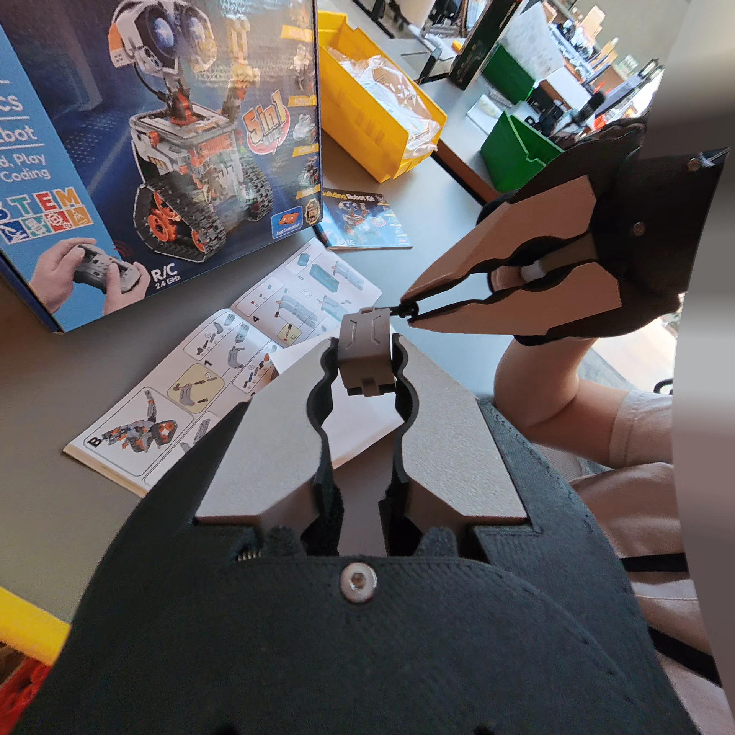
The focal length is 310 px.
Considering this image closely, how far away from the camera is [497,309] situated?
0.140 metres

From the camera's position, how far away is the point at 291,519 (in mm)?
69

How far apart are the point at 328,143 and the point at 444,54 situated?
1037mm

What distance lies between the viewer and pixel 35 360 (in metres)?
0.241

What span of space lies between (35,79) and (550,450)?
0.786 m

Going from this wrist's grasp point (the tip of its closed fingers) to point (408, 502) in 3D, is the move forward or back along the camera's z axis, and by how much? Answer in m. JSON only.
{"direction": "back", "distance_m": 0.081}

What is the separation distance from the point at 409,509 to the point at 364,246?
474 mm

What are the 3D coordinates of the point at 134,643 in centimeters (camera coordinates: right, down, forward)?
(-3.3, 3.9, 4.4)

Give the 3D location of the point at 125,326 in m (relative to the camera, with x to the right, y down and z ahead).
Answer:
(-0.220, -0.037, 0.280)

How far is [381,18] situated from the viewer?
10.994 feet

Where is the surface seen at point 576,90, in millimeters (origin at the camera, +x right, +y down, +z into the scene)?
(1241, -1643, 1829)

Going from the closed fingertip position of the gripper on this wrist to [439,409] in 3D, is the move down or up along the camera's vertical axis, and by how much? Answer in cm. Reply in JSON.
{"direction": "down", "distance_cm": 2.7}

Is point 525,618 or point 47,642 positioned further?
point 47,642

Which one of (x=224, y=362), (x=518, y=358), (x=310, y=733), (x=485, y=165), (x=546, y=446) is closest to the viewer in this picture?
(x=310, y=733)

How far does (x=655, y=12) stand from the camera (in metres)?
3.999

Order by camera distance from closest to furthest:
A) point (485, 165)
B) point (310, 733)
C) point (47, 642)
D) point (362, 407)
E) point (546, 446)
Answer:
point (310, 733)
point (47, 642)
point (362, 407)
point (546, 446)
point (485, 165)

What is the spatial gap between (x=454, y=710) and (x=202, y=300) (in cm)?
36.0

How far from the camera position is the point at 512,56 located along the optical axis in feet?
4.194

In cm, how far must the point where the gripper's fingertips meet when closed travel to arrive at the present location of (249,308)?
23.7

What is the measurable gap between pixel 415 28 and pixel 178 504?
1643mm

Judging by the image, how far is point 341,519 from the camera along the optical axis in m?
0.297

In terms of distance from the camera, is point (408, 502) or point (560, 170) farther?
point (560, 170)

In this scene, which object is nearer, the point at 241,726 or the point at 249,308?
the point at 241,726

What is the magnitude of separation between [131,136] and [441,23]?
4.828 meters

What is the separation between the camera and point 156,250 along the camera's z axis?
0.263 metres

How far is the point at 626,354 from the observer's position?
2.691 m

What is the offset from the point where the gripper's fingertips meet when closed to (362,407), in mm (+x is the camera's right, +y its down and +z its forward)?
(-5, 57, 175)
